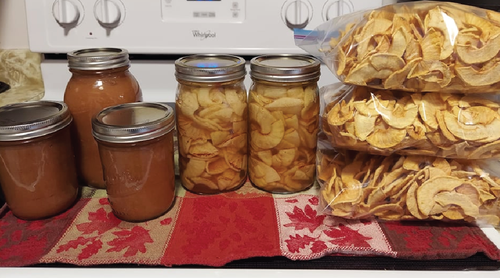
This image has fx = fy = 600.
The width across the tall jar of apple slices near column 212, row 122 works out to 3.4 in.
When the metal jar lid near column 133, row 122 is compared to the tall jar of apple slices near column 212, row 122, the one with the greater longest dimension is the tall jar of apple slices.
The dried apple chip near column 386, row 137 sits 25.4 in from the camera.
